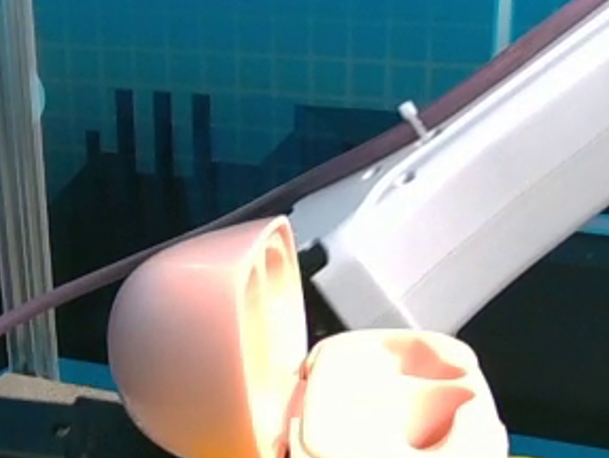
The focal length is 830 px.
**Which is more close to camera, point <397, 94> or point <92, 204>?**
point <397, 94>

**As seen in the photo, which lies farther from the camera: point <117, 348> or point <230, 68>?**
point <230, 68>

**What's the camera's distance to point <588, 450>?**
about 74.7 centimeters

**Which is nearer to the camera, would you say: point <508, 300> or point <230, 251>?**
point <230, 251>

